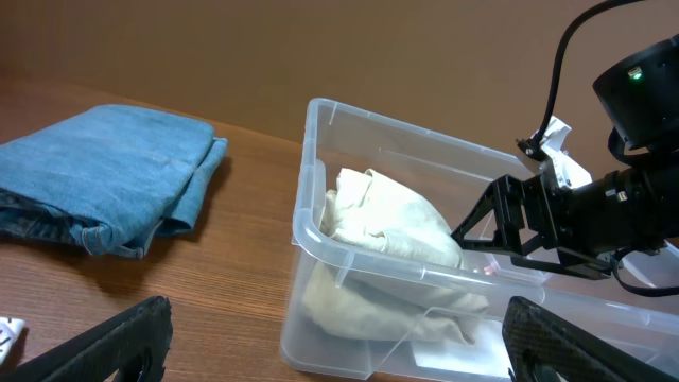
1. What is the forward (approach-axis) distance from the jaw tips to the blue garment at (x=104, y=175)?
Around 211 mm.
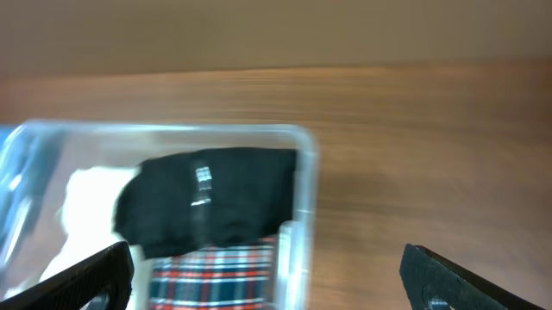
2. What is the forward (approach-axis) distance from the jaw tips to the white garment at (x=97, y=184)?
Around 244 mm.
